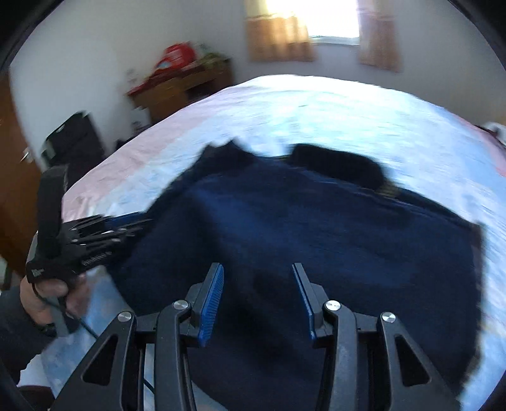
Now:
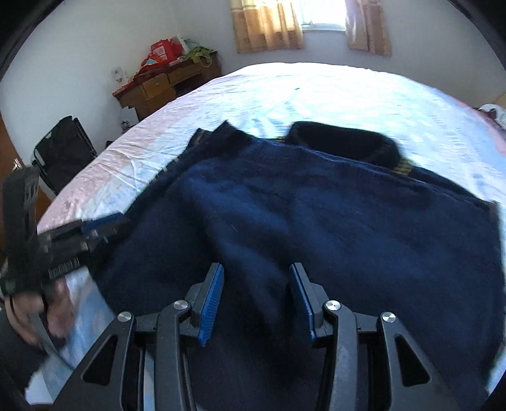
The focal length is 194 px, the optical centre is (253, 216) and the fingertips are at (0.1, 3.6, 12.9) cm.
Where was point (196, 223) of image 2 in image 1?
[204, 228]
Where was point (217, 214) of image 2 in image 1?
[222, 223]
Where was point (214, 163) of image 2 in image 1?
[221, 177]
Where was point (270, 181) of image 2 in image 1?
[270, 196]
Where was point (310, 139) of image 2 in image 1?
[307, 160]
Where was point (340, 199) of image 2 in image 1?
[330, 215]
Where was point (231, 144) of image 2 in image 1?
[236, 162]
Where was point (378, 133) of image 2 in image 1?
[369, 158]
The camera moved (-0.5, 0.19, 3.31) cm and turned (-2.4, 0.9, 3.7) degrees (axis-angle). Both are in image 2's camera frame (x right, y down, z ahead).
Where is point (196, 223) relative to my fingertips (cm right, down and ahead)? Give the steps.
Match in image 1: (204, 228)
Lens distortion: small
Corrected for the turn = (204, 228) rotated by (2.4, -0.9, -3.7) degrees = (201, 223)
Parallax in x = 201 - 196 = 5 px, too small to triangulate
Estimated depth: about 16.6 cm
Right of the camera: about -5.1 cm
Down from the camera: about 0.5 cm
From the fingertips = (right, down, depth) - fingertips = (-5.1, 0.5, 16.6) - (0.1, 3.6, 12.9) = (-5.2, -3.1, 3.7) cm
Would the fingertips close on that exact spot? no
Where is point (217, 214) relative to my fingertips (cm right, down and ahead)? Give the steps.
Match in image 1: (222, 223)
Lens distortion: small
Corrected for the turn = (222, 223) rotated by (2.4, -0.9, -3.7) degrees = (219, 217)
Parallax in y = 217 - 214 = 3 px, too small to triangulate
Estimated depth: about 16.4 cm
Right of the camera = (x - centre x) * depth / focal length = (217 - 253) * 16.4 / 194 = -3.0 cm
Down from the camera = (y - centre y) * depth / focal length = (214 - 216) * 16.4 / 194 = -0.2 cm
From the fingertips = (right, down, depth) - fingertips = (-3.0, -0.2, 16.4) - (0.1, 3.6, 12.9) = (-3.1, -3.8, 3.5) cm
Would the fingertips close on that exact spot? no
